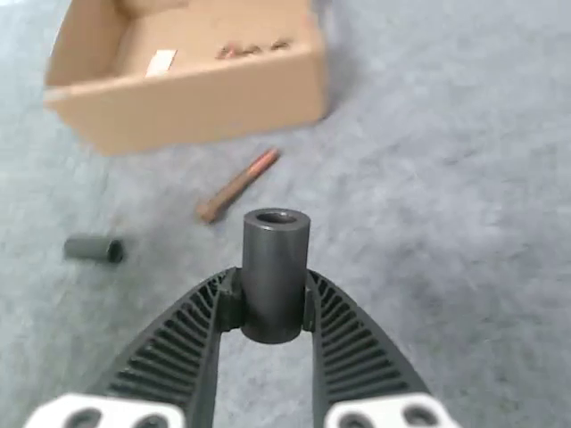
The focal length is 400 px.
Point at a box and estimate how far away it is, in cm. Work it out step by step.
Location: (126, 104)
Edges: (45, 77), (326, 77)
Size in pixels = 326 - 45 = 281 px
True size ≈ 20.0 cm
Distance = focal length * true size / size in pixels = 400 * 20.0 / 281 = 28.5 cm
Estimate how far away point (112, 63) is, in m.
0.37
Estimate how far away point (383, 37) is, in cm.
34.7
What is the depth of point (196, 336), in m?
0.10
